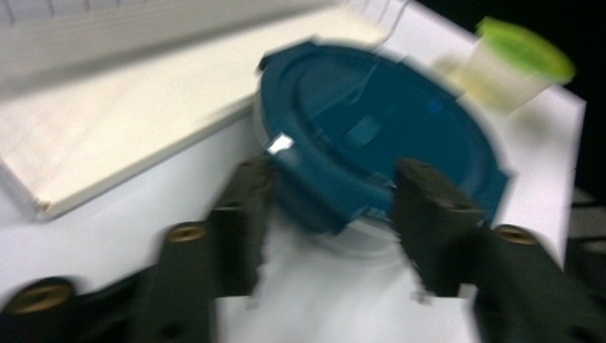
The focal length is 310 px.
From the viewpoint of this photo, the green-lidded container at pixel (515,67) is 314 mm away.
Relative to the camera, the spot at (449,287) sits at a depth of 78 mm.
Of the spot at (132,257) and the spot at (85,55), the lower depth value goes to the spot at (132,257).
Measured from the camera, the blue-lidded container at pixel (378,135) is 171 mm away.
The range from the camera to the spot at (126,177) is 181 mm.
